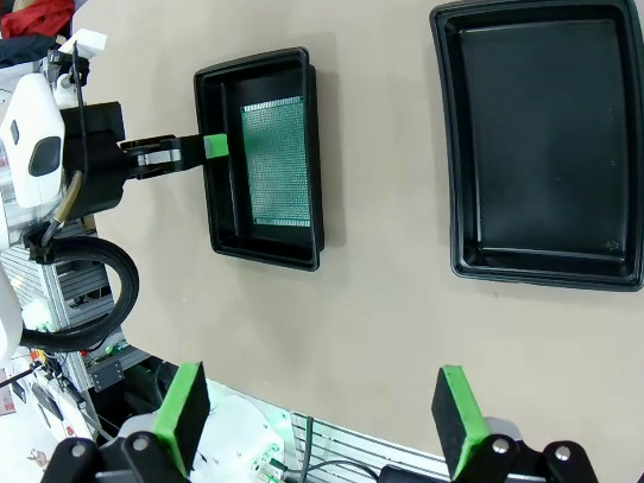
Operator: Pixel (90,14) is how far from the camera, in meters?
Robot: 0.528m.
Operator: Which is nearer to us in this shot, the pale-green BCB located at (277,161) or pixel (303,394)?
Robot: The pale-green BCB located at (277,161).
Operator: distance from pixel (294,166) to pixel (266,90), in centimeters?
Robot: 7.8cm.
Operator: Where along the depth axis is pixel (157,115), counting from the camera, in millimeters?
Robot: 486mm.
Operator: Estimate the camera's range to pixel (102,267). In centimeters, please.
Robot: 211.7cm.
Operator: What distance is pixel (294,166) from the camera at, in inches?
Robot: 15.3in.
